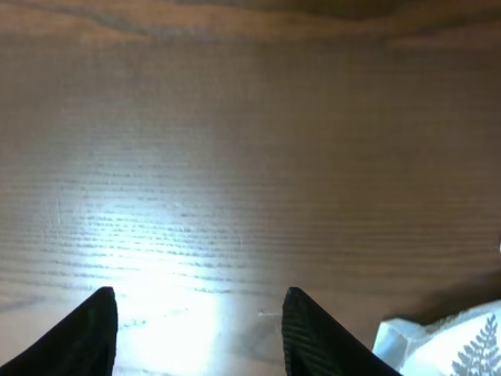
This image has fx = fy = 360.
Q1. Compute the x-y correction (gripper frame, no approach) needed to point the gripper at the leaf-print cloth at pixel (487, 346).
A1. right by 190 mm, then down by 126 mm

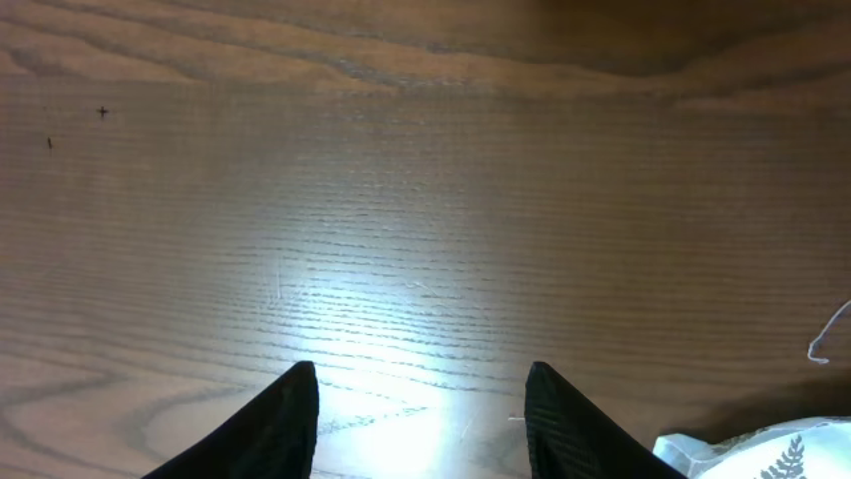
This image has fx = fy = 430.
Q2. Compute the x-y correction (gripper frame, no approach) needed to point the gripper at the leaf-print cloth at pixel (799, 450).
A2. right by 201 mm, then down by 126 mm

